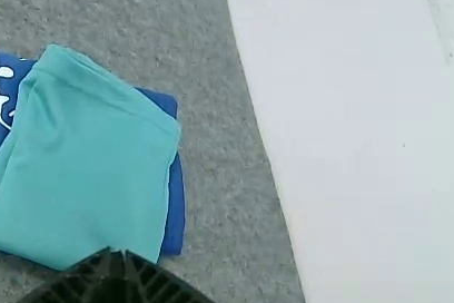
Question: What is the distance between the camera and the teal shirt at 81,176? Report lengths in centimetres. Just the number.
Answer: 38.1

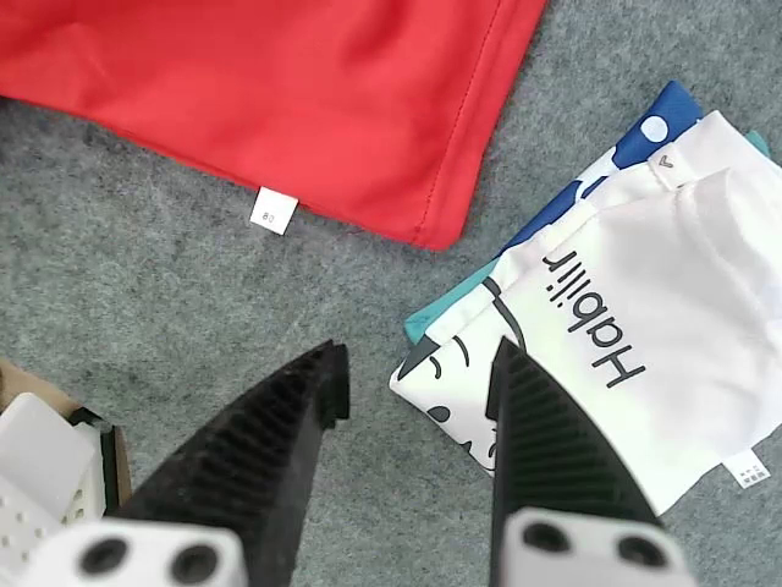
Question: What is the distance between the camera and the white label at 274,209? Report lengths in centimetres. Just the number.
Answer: 22.7

